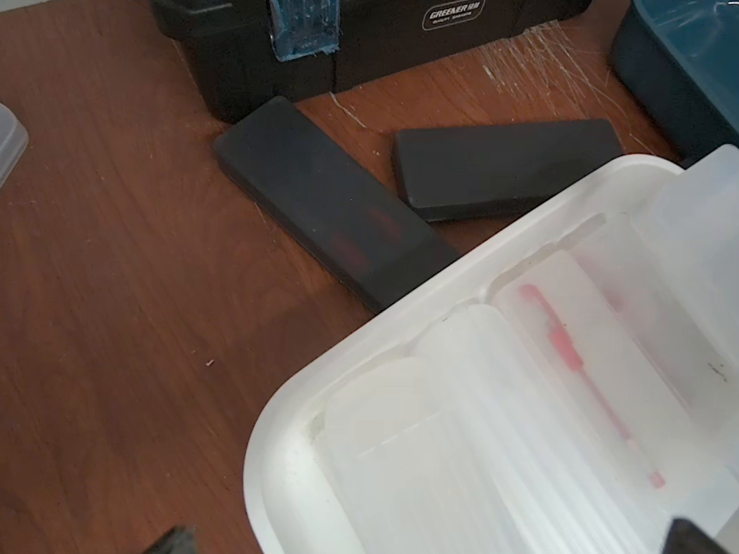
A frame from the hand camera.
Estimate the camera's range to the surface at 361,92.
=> The surface at 361,92 sits about 0.414 m away.
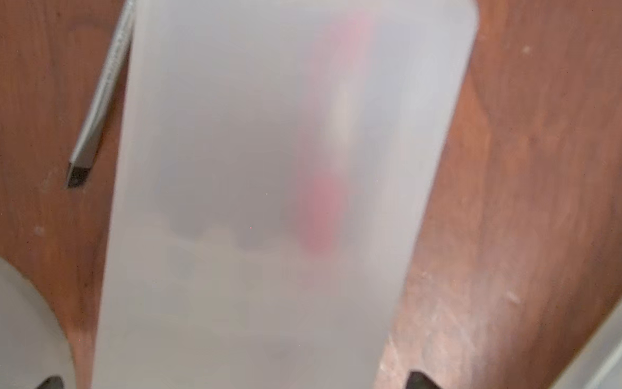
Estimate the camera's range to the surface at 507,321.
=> The surface at 507,321 sits about 0.123 m away.
